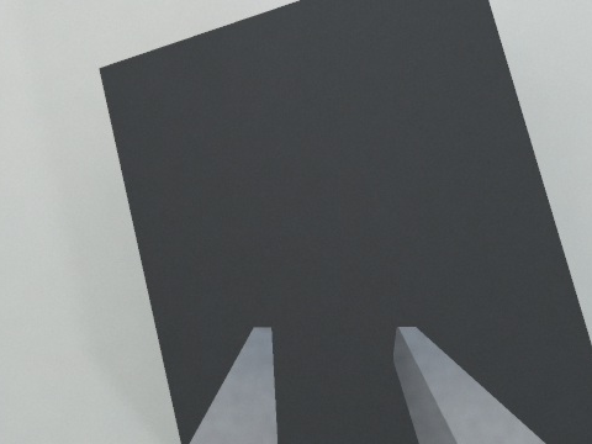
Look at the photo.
<question>What's the depth to the box at column 350, row 217, in inches?</question>
<answer>In camera coordinates, the box at column 350, row 217 has a depth of 7.4 inches.</answer>
<question>Checking: how far is the spot at pixel column 419, row 80 from my camera right now, in inches?</question>
<answer>The distance between the lens and the spot at pixel column 419, row 80 is 7.4 inches.</answer>
<question>Tell me the distance between the spot at pixel column 172, row 297 and the box at column 350, row 217. In inches, please.</question>
<answer>Measured in 3D, the distance from the spot at pixel column 172, row 297 to the box at column 350, row 217 is 2.7 inches.</answer>
<question>distance camera the spot at pixel column 509, row 228
In inches, please.</question>
<answer>From the lens, the spot at pixel column 509, row 228 is about 7.1 inches away.</answer>
<question>Can you tell how far the spot at pixel column 396, row 65 is from the camera, in inches?</question>
<answer>Along the camera's viewing axis, the spot at pixel column 396, row 65 is 7.5 inches out.</answer>
<question>What distance separates the spot at pixel column 292, row 291 from the camera, in inches?</question>
<answer>The distance from the camera to the spot at pixel column 292, row 291 is 7.5 inches.</answer>
<question>4 inches: is the spot at pixel column 491, row 94 farther than that from the camera? Reply YES or NO.</question>
<answer>YES.</answer>
